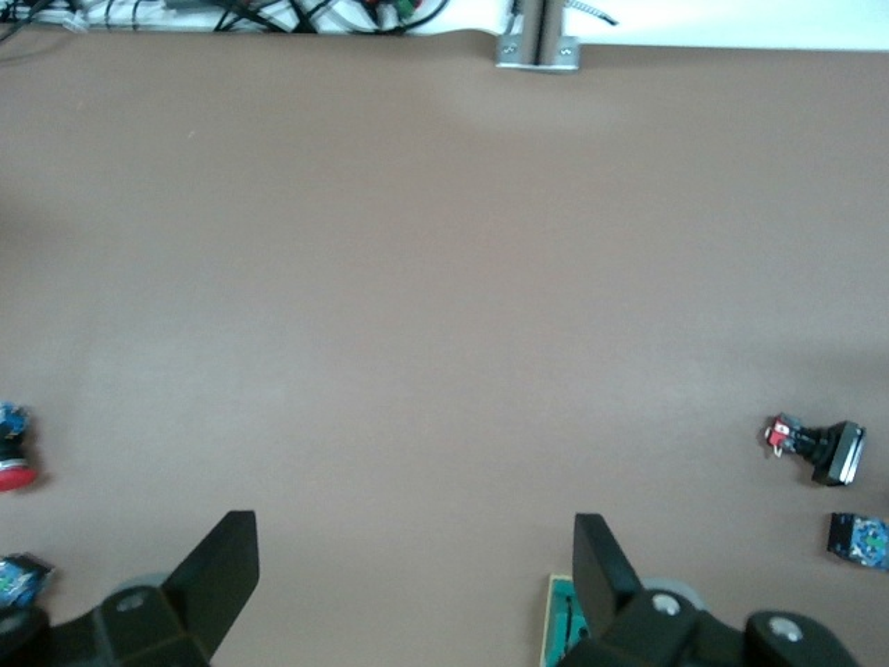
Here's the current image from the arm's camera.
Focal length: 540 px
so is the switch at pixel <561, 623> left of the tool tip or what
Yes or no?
No
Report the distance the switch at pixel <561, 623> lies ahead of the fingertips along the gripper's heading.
It's 0.22 m.
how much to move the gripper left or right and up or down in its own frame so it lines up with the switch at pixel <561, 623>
You'd move 0.09 m right and 0.17 m down.
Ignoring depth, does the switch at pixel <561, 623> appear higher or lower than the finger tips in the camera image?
The switch at pixel <561, 623> is lower in the camera image.
